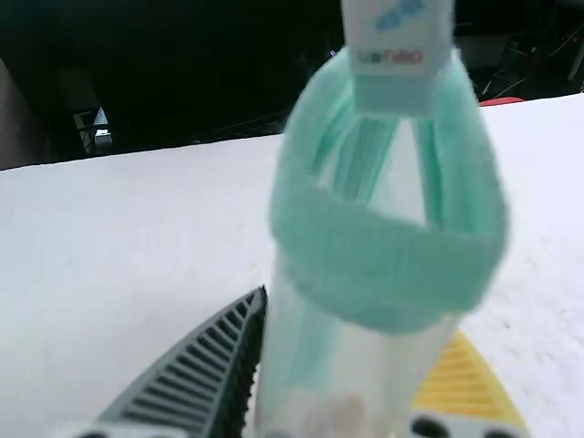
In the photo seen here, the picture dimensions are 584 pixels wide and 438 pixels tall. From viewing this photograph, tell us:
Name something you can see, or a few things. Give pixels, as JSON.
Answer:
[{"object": "pouch", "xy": [389, 264]}]

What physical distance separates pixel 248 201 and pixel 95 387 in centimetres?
20.0

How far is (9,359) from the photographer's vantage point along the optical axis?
27.5 cm

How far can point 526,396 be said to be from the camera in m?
0.247

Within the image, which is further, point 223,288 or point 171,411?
point 223,288

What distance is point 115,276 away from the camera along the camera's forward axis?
32.9cm

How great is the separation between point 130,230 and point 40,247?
7.5 cm

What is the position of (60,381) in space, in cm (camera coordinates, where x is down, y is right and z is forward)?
(10.4, -14.7, 26.1)

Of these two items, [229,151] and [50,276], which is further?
[229,151]

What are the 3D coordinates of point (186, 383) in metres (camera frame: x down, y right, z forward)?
(0.035, -0.022, 0.087)

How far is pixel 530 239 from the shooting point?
34.7cm

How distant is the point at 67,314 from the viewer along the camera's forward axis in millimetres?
302

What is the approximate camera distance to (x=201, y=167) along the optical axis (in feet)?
1.452

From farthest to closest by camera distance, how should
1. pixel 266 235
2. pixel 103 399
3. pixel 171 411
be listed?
1. pixel 266 235
2. pixel 103 399
3. pixel 171 411

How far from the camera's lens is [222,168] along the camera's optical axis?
17.28 inches

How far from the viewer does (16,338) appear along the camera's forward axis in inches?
11.30

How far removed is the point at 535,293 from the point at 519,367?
0.223 ft

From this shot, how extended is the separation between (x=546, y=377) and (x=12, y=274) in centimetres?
39.7
